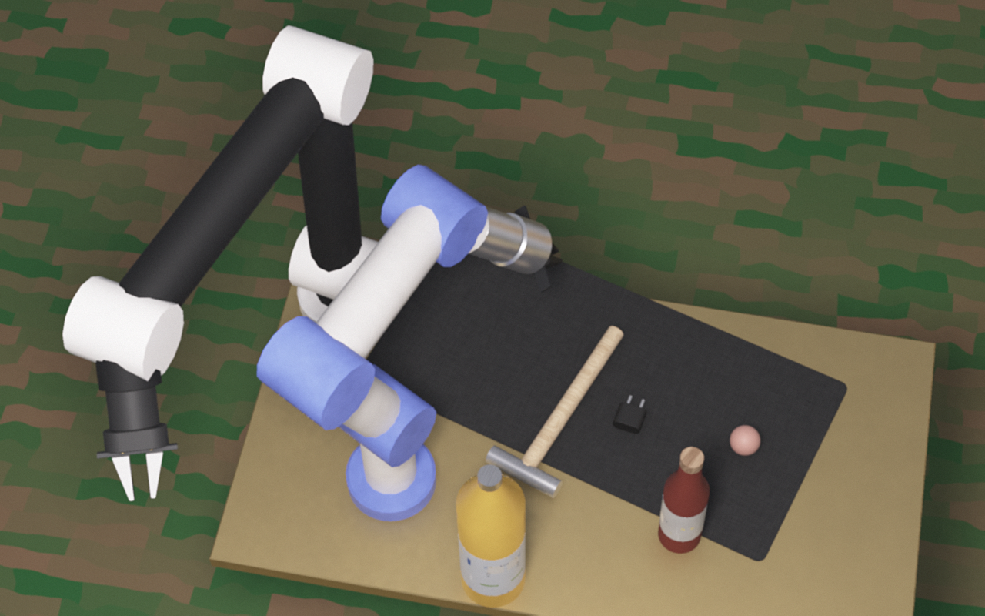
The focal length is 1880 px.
I want to know how far the plug @ (629, 416) is from the bottle @ (492, 537). Roughly is fine. 0.4 metres
Which of the surface at (148, 322) and the plug @ (629, 416) is at the greater distance from the camera? the plug @ (629, 416)
I need the actual distance from the surface at (95, 270) to the surface at (148, 322), not the on-screen one. Roughly is fine. 1.6 metres
Give me the depth of the hammer @ (555, 423). Roughly is fine. 2.7 metres
Who's closer to the camera, the surface at (646, 90) or the surface at (242, 128)? the surface at (242, 128)
